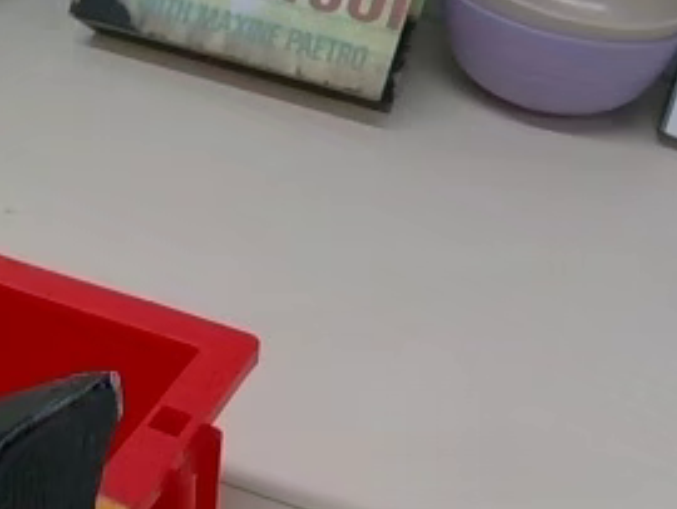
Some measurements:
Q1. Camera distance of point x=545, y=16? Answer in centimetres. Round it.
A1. 47 centimetres

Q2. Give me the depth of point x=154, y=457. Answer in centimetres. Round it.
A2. 20 centimetres

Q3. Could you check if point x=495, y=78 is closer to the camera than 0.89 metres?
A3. yes

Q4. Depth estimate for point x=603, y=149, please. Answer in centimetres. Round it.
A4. 51 centimetres

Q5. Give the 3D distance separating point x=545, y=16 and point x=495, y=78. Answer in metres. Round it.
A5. 0.05 metres

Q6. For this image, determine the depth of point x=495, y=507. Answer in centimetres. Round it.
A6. 30 centimetres

